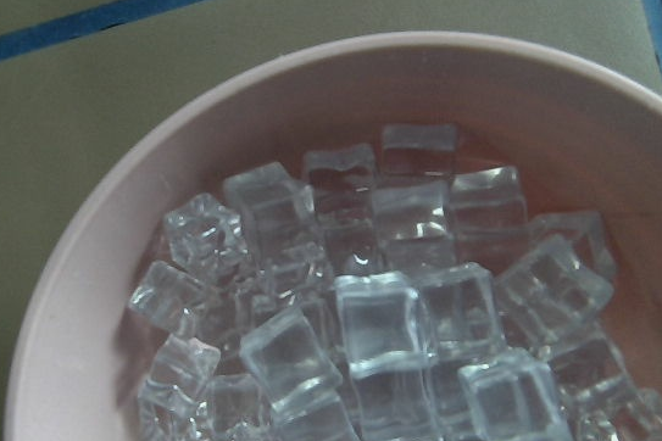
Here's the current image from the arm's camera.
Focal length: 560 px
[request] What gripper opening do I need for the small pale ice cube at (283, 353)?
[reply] ~23 millimetres.
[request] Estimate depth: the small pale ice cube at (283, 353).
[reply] ~179 millimetres.
